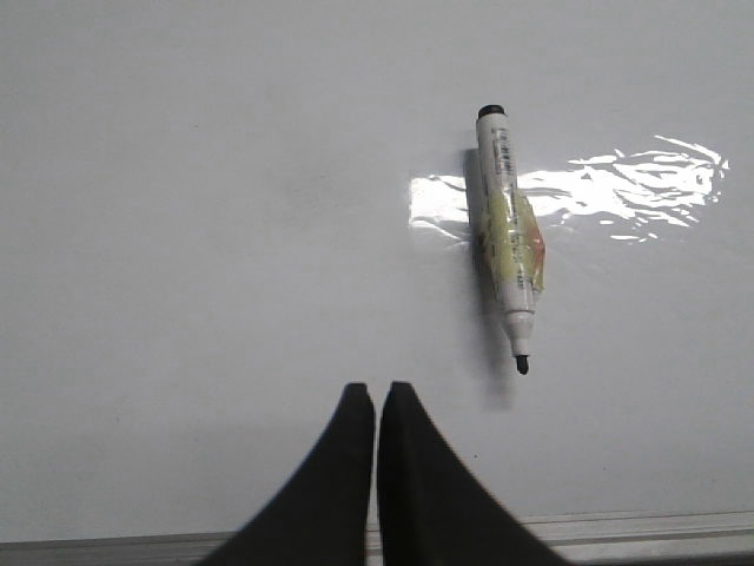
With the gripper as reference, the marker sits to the right.
